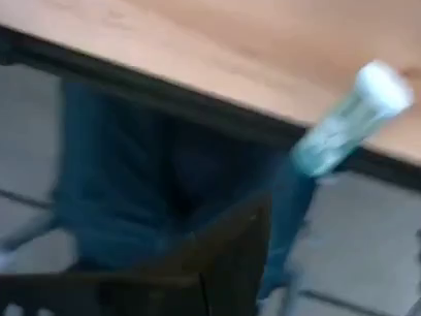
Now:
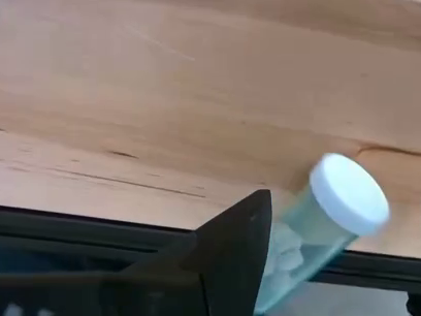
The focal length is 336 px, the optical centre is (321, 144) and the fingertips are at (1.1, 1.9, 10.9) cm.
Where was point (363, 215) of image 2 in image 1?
[390, 105]
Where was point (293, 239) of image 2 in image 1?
[344, 126]
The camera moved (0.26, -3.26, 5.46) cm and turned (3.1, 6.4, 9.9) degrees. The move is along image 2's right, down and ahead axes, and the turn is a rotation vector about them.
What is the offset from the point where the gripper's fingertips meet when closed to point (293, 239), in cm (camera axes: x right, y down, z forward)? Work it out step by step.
In image 1: (344, 126)
Lens distortion: small
Without the rotation = (344, 126) rotated by (-3.1, -6.4, -9.9) degrees = (305, 144)
Parallax in y = 144 - 239 = -95 px
Pixels from centre = 144 - 144 = 0 px
Depth = (focal length * move down - pixels from centre * move ahead) / parallax = (336 * (-3.26) - 0 * 5.46) / (-95) = (-1095.36 - 0) / (-95) = -1095.36 / (-95) = 11.5 cm
Right of the camera = (x - centre x) * depth / focal length = (293 - 321) * 11.5 / 336 = -1.0 cm
Down from the camera = (y - centre y) * depth / focal length = (239 - 144) * 11.5 / 336 = 3.3 cm
From the fingertips = (right, down, depth) - fingertips = (-1.0, 3.3, 11.5) - (1.1, 1.9, 10.9) = (-2.1, 1.4, 0.6) cm
If I closed now, would that point be between the fingertips? maybe
